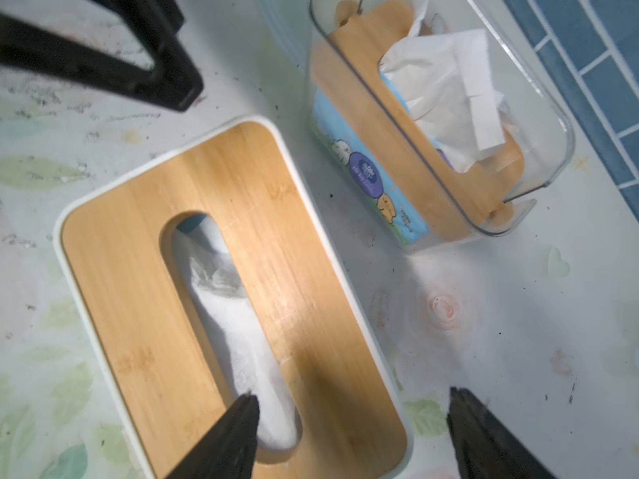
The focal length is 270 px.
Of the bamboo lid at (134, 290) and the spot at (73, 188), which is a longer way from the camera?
The spot at (73, 188).
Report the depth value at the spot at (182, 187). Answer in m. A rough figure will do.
0.15 m.
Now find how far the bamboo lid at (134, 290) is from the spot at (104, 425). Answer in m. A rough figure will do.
0.13 m.
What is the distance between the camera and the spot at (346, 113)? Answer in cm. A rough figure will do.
20 cm.
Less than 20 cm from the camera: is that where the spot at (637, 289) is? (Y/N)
N.
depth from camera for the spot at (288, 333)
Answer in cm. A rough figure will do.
13 cm.
